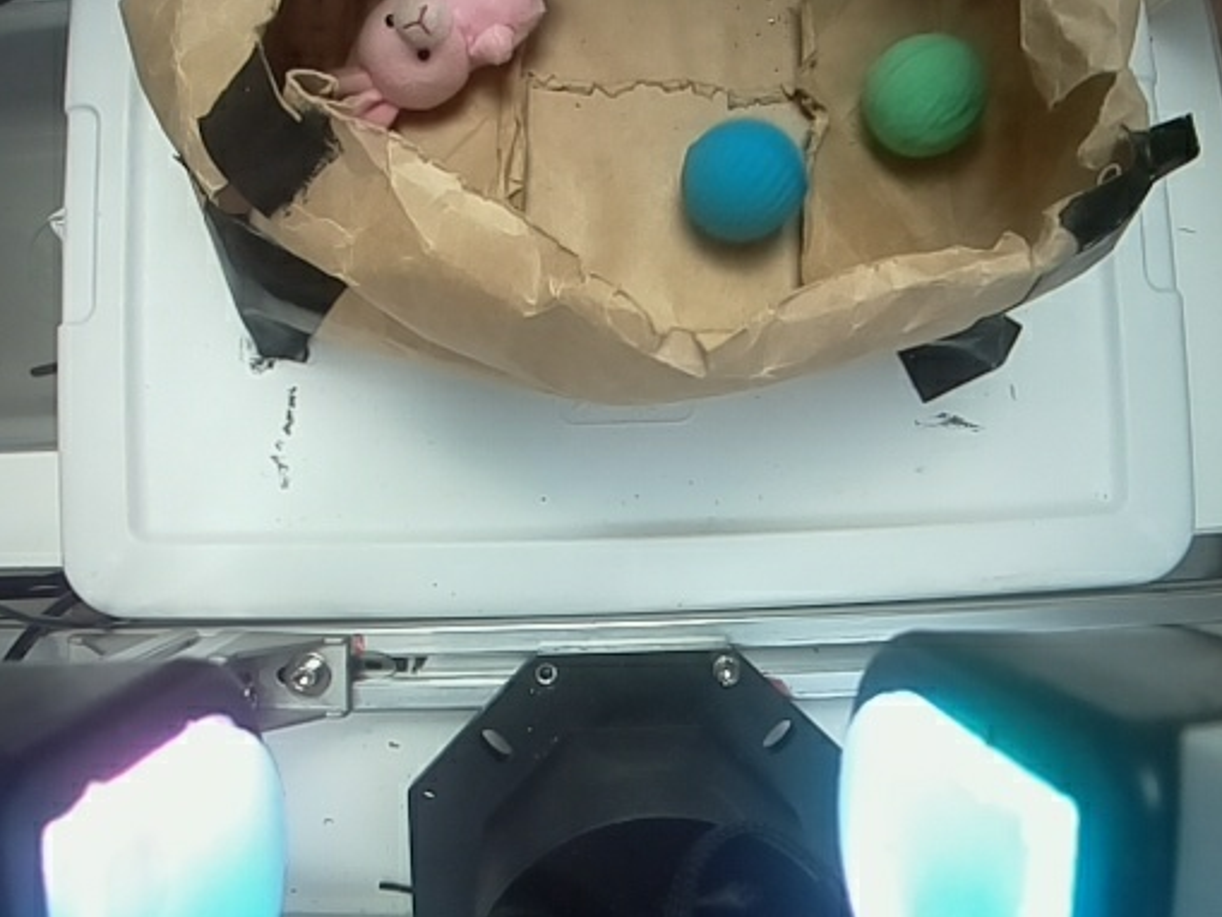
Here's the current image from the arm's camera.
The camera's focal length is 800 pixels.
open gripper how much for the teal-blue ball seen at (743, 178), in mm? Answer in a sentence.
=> The span of the teal-blue ball seen at (743, 178) from edge to edge is 41 mm.
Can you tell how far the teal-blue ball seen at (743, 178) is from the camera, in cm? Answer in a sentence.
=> From the lens, the teal-blue ball seen at (743, 178) is about 26.4 cm away.
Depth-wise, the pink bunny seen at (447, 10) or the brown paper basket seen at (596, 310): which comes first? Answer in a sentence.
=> Between the pink bunny seen at (447, 10) and the brown paper basket seen at (596, 310), the one that comes first in depth is the brown paper basket.
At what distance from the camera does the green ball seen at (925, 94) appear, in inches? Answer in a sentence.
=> Relative to the camera, the green ball seen at (925, 94) sits at a depth of 10.1 in.
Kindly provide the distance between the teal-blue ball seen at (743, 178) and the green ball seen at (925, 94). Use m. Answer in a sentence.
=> The vector from the teal-blue ball seen at (743, 178) to the green ball seen at (925, 94) has a length of 0.067 m.
